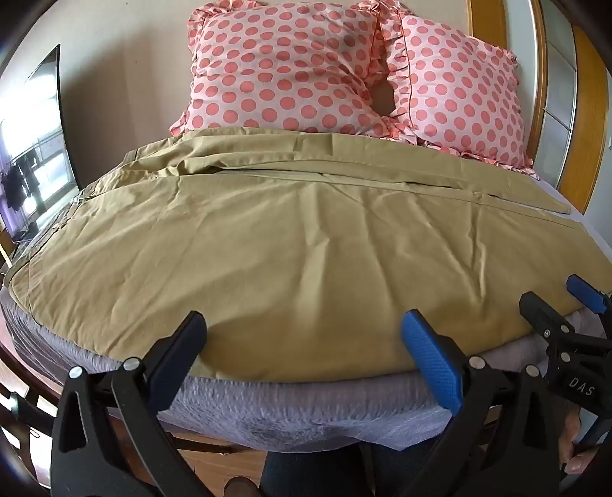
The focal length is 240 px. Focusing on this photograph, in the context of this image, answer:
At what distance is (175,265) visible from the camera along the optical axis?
5.74 inches

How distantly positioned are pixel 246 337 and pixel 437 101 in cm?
54.0

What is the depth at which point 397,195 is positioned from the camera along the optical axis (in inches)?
8.85

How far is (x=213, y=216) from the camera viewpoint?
7.68 inches

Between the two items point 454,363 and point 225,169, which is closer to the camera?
point 454,363

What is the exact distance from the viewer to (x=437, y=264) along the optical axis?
0.147 m

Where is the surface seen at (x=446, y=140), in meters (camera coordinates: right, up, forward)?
(0.297, 0.229, 0.387)

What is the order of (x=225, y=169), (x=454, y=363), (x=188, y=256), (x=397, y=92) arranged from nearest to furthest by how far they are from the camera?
1. (x=454, y=363)
2. (x=188, y=256)
3. (x=225, y=169)
4. (x=397, y=92)

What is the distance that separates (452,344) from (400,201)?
6.69 inches

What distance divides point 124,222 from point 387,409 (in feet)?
0.873

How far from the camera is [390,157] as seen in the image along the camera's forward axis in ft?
0.919

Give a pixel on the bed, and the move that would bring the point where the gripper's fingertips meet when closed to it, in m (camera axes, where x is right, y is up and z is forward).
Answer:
(306,417), offset (0.001, -0.040, -0.045)

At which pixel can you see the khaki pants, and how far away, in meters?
(291, 252), 0.159 meters

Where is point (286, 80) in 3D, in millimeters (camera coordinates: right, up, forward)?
(-37, 333, 371)

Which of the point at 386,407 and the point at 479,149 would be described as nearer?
the point at 386,407

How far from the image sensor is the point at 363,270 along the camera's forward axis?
0.479 ft

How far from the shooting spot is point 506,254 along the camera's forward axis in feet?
0.500

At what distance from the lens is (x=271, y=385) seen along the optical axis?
92 mm

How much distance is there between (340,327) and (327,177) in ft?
0.613
